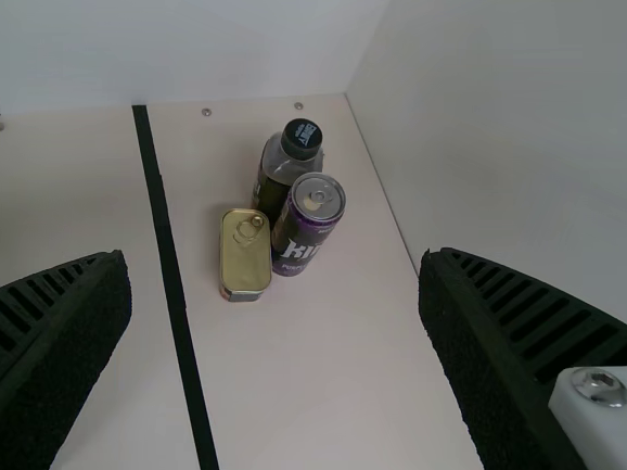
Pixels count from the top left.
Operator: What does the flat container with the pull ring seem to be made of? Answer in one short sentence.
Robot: It seems to be made of metal.
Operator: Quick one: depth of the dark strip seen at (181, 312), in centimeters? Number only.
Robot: 48
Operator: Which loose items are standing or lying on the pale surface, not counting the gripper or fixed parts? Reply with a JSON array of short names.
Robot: ["bottle", "drink can", "flat tin"]
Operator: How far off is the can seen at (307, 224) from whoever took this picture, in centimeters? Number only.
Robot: 41
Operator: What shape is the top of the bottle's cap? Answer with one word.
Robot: Round
